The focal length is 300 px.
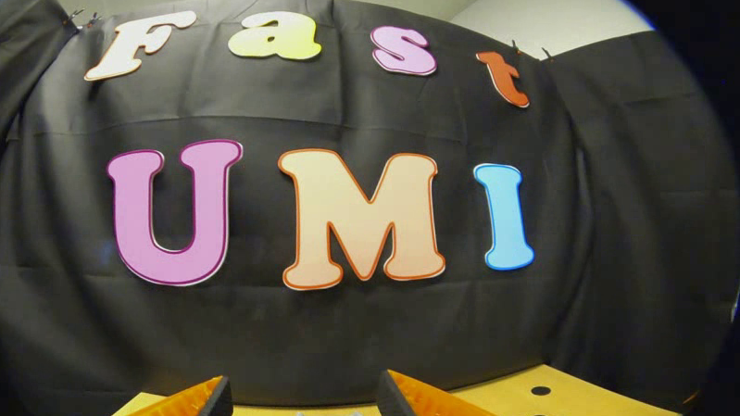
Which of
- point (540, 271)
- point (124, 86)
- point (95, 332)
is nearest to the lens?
point (95, 332)

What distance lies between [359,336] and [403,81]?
715 mm

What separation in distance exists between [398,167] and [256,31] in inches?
22.72

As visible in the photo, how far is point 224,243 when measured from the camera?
47.6 cm

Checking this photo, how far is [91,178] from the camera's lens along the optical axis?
0.450m

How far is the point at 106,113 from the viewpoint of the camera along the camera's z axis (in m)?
0.482

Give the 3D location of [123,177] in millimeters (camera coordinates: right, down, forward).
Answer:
(-512, -97, 470)

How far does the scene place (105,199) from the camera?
45.6 cm

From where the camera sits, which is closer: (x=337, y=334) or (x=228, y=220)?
(x=228, y=220)

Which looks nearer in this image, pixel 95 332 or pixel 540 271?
pixel 95 332

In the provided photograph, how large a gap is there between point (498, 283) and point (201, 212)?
2.252ft

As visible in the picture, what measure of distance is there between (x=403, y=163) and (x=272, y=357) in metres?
0.547

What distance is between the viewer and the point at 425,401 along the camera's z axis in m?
0.100

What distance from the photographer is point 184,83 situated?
0.553m

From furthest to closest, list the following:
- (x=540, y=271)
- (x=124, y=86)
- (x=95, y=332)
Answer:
(x=540, y=271)
(x=124, y=86)
(x=95, y=332)

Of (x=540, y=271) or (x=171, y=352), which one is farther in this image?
(x=540, y=271)

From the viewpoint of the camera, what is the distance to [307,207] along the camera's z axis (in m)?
0.568

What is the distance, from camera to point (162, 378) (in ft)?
1.393

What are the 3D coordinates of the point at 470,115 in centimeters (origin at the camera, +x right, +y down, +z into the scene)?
(29.2, -29.9, 77.4)

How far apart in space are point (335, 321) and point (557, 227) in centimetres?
71.3

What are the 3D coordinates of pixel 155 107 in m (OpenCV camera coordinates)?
(-0.472, -0.293, 0.521)

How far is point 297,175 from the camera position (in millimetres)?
575

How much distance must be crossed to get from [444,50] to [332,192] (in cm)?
68.4
